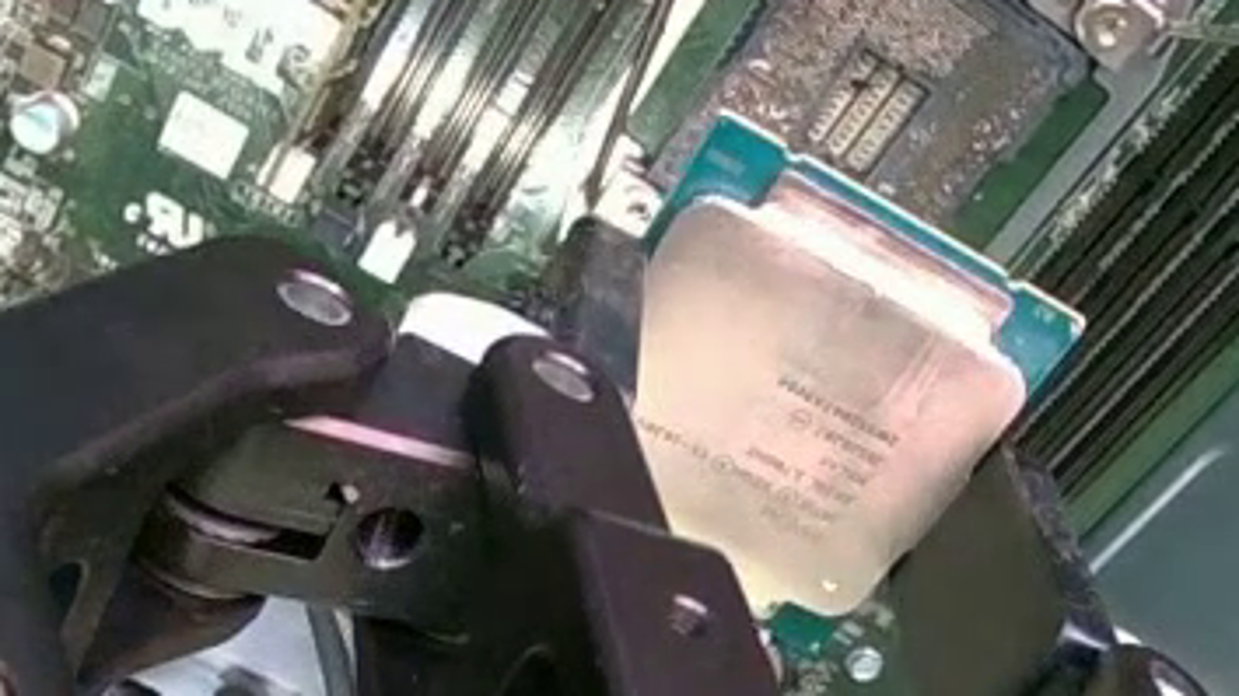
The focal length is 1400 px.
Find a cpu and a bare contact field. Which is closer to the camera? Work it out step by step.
Cpu: at (831, 403), depth ~ 14.7 cm
Bare contact field: at (876, 36), depth ~ 22.8 cm
Depths: 14.7 < 22.8
Answer: cpu
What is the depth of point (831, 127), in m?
0.237
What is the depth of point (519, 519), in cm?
9.6
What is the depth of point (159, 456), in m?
0.086
